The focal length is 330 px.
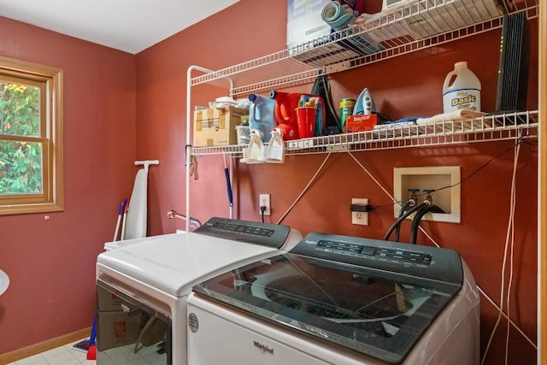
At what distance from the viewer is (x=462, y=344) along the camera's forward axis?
851mm

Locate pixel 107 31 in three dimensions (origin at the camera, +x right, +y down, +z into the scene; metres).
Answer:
(-1.25, -1.13, 2.44)

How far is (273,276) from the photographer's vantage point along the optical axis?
3.56 ft

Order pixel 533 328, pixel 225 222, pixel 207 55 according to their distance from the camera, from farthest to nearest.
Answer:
pixel 207 55
pixel 225 222
pixel 533 328

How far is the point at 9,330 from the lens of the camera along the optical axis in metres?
2.25

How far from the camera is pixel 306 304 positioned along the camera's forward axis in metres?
0.84

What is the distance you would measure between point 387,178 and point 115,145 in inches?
91.5

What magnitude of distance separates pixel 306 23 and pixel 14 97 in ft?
7.38

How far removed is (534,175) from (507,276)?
349 mm

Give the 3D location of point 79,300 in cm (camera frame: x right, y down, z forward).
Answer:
(-153, 93, 257)

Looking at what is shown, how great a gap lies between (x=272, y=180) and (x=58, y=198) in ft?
5.70

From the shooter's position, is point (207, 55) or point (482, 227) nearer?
point (482, 227)

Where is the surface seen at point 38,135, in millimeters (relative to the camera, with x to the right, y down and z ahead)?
(-1769, -354, 2455)

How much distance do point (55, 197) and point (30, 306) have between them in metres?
0.80

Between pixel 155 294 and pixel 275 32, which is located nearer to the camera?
pixel 155 294

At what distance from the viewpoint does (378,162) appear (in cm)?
140

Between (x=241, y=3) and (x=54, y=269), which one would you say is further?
(x=54, y=269)

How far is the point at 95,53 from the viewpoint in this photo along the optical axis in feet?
8.70

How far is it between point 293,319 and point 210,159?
1569mm

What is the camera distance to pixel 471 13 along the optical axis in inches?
42.4

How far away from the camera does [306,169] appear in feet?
5.47

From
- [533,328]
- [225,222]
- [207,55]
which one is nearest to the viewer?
[533,328]

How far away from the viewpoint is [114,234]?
8.95 feet
